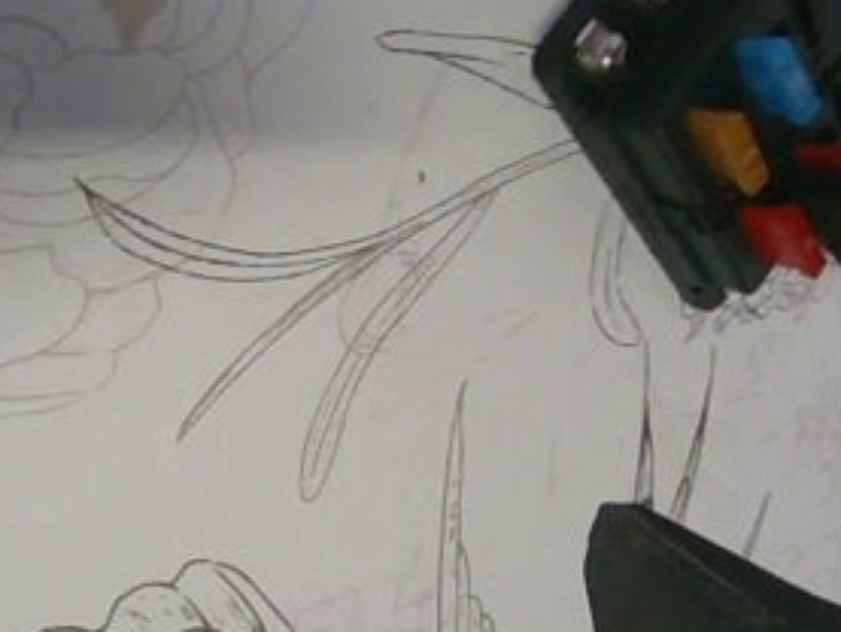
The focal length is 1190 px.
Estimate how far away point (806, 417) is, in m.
0.313
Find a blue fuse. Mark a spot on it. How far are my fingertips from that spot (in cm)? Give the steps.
Where the fingertips would meet: pixel (203, 524), depth ≈ 15.0 cm
Blue fuse: pixel (775, 74), depth ≈ 21.1 cm
Forward = object depth - fingertip depth = 21.1 - 15.0 = 6.1 cm
Right of the fingertips ≈ 9.9 cm
Down from the fingertips ≈ -7.3 cm
Straight-line distance = √(forward² + right² + down²) = √(6.1² + 9.9² + (-7.3)²) = 13.7 cm
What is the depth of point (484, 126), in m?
0.211
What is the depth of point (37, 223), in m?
0.171
